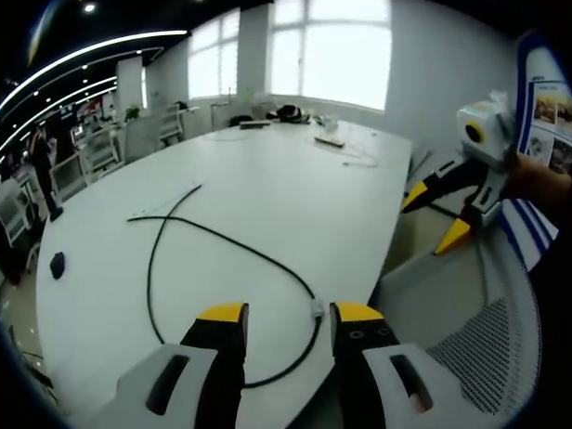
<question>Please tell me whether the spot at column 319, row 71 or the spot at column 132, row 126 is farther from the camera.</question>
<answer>spot at column 319, row 71</answer>
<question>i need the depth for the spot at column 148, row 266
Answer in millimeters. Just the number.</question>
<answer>326</answer>
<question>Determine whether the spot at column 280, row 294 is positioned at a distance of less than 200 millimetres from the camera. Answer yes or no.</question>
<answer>no</answer>
